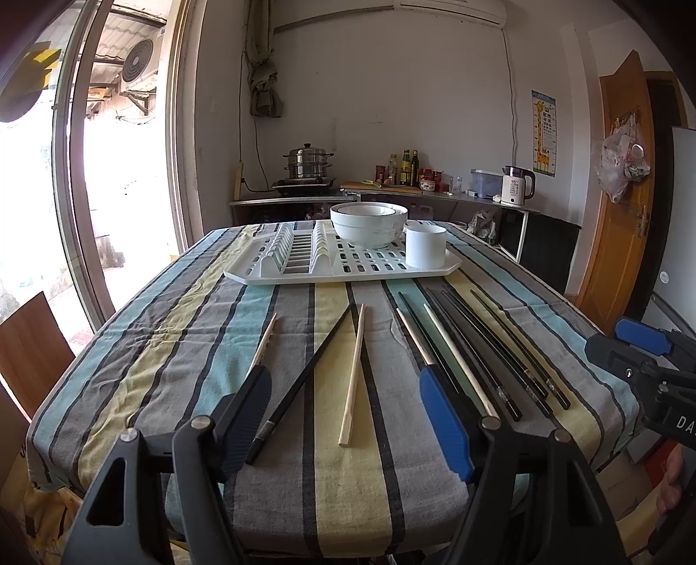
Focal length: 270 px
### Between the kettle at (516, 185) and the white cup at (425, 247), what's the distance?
127.7 cm

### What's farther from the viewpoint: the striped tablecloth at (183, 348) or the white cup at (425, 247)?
the white cup

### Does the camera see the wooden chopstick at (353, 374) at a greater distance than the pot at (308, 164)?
no

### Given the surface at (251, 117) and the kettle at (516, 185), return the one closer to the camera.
the kettle at (516, 185)

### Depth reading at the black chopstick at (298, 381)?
22.1 cm

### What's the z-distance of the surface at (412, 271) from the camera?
40.7 cm

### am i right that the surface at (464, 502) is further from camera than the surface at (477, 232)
no

